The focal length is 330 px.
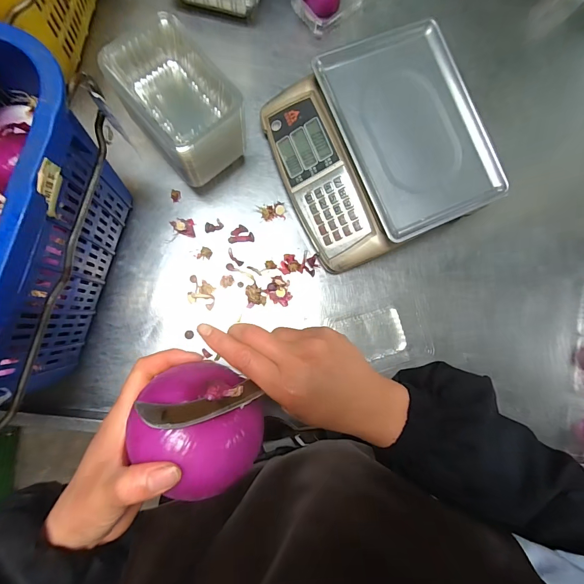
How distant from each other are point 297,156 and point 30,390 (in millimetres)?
559

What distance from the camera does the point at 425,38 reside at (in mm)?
557

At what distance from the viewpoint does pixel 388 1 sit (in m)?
0.676

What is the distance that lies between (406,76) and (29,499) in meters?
0.712

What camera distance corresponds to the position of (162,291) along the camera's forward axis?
59.1 centimetres

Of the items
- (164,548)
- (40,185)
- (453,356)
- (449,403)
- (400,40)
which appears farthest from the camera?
(453,356)

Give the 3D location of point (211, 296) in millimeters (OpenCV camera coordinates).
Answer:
(-147, 8, 600)

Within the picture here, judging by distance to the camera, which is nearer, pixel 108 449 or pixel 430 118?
pixel 108 449

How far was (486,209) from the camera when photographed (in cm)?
66.6

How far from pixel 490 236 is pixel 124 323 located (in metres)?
0.727

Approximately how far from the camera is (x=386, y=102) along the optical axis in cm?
55.8

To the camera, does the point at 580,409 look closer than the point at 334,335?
No

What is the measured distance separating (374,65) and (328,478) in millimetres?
604

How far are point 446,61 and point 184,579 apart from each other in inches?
29.65

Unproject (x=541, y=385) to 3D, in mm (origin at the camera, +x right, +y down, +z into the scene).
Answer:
(507, 189, 670)

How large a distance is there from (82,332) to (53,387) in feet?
0.346

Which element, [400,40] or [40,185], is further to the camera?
[400,40]

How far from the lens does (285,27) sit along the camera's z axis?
0.649 metres

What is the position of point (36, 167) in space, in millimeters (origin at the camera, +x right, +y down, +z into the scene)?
(-242, -118, 313)

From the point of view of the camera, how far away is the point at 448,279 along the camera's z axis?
26.09 inches

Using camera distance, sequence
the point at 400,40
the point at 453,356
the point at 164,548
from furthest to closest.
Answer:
the point at 453,356 > the point at 400,40 > the point at 164,548

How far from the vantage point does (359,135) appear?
21.65 inches

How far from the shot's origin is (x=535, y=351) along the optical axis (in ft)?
2.204
